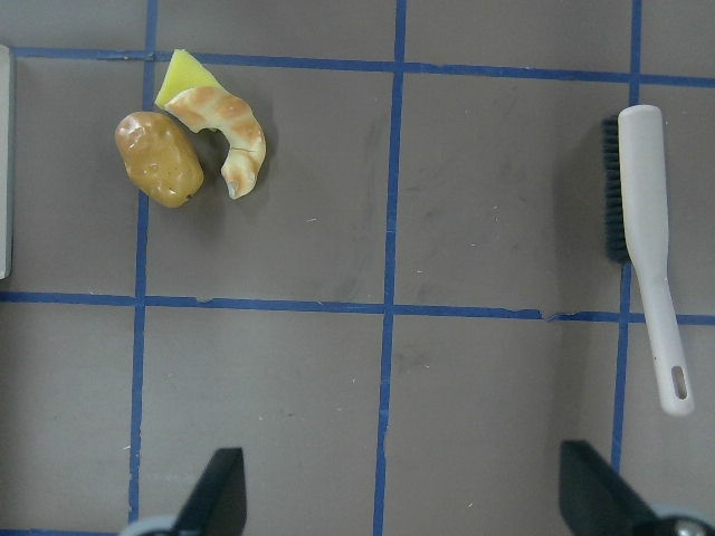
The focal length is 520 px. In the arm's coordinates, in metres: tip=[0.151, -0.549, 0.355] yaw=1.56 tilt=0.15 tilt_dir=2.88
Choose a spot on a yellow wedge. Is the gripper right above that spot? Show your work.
Yellow wedge: at (180, 77)
Going straight down, the gripper lands at: (363, 341)
Error right in the image ≈ -0.161 m
Error up in the image ≈ 0.246 m
Image right, in the arm's axes = (cos(yaw), sin(yaw)) = (cos(1.56), sin(1.56)) = (0.011, 1.000)
Image up, in the arm's axes = (-sin(yaw), cos(yaw)) = (-1.000, 0.011)
Move = error right × image right + error up × image up = -0.161 × (0.011, 1.000) + 0.246 × (-1.000, 0.011) = (-0.248, -0.158) m
Goal = tip + move = (0.151, -0.549) + (-0.248, -0.158) = (-0.097, -0.707) m
Distance to move = √((-0.248)² + (-0.158)²) = 0.294 m
Lined up (within 0.02 m)? 0.294 ≥ 0.02, so no
